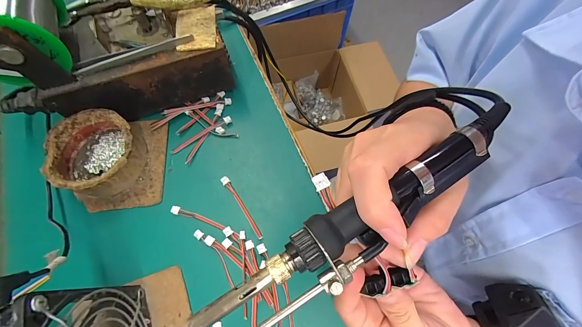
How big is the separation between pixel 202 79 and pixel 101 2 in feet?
0.355

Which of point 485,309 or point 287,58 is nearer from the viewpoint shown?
point 485,309

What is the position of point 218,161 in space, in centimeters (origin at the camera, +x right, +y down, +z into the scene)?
(-8.1, -0.3, 29.9)

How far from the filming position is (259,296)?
243 mm

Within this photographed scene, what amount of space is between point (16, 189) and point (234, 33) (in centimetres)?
30.8

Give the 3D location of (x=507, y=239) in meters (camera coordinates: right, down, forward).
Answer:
(0.158, 0.055, 0.195)

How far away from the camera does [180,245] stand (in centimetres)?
25.9

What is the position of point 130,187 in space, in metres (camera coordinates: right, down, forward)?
(-0.169, 0.025, 0.281)

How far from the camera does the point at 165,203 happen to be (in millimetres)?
275

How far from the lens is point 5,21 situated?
0.193m

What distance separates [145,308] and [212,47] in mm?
254

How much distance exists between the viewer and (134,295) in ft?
0.760

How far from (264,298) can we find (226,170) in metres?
0.135

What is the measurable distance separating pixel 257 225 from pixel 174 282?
91mm

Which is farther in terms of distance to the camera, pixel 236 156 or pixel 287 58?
pixel 287 58

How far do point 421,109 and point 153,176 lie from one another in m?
0.271

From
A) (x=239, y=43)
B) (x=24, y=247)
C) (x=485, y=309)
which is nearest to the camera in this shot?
(x=485, y=309)

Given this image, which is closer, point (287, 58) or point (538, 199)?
point (538, 199)

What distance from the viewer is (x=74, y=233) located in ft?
0.870

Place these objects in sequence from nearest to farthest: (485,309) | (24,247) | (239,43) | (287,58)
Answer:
(485,309) < (24,247) < (239,43) < (287,58)

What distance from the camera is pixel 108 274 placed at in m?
0.249

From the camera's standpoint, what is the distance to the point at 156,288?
0.245m

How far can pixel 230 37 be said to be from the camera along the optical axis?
1.205ft
